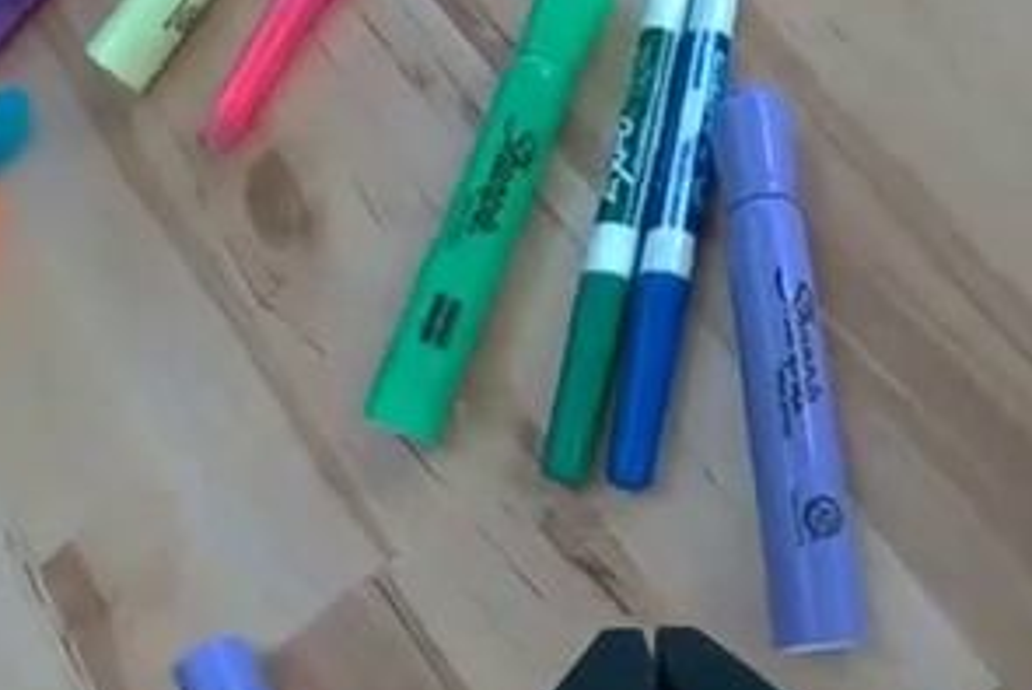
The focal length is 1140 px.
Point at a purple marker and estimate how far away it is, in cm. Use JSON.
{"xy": [816, 593], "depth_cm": 21.4}
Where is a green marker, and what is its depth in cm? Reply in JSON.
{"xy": [467, 264], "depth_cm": 25.6}
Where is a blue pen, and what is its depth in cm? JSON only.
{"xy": [708, 54], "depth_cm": 25.2}
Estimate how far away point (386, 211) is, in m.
0.285
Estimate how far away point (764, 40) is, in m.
0.257
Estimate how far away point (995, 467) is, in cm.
22.1
